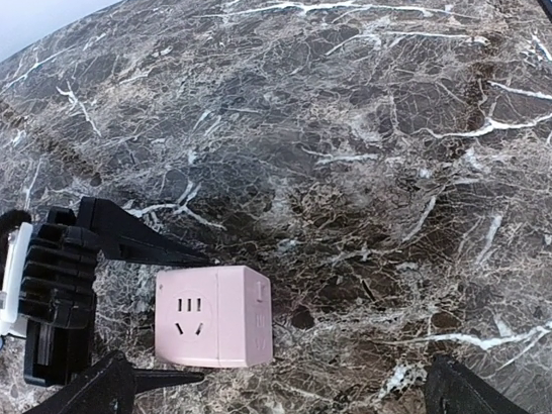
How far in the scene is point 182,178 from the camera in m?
0.298

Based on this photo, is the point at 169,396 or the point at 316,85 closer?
the point at 169,396

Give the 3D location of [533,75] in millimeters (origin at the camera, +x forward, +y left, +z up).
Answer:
(248, -242, 124)

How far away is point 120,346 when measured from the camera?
0.847ft

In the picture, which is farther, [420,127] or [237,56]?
[237,56]

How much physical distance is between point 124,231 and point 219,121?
6.22 inches

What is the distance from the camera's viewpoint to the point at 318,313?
0.760 feet

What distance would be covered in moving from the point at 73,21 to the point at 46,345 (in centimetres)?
61.4

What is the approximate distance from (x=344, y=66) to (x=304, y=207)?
0.466 ft

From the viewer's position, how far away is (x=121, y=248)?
0.208m

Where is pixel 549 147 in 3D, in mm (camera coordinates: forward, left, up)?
(224, -228, 48)

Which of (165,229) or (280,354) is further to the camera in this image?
(165,229)

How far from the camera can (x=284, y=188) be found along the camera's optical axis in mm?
271

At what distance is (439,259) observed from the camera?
0.730 ft

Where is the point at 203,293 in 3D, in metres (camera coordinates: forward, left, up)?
(0.194, 0.042, -0.050)

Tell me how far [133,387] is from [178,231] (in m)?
0.194

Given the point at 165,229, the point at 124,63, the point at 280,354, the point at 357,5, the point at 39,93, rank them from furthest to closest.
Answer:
the point at 39,93
the point at 124,63
the point at 357,5
the point at 165,229
the point at 280,354

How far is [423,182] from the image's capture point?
245 mm

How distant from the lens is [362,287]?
0.755ft

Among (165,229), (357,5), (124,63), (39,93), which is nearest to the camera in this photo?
(165,229)

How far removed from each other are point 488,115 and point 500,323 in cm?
16.8

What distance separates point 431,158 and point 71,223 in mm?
254

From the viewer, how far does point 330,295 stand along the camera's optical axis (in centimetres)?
23.4
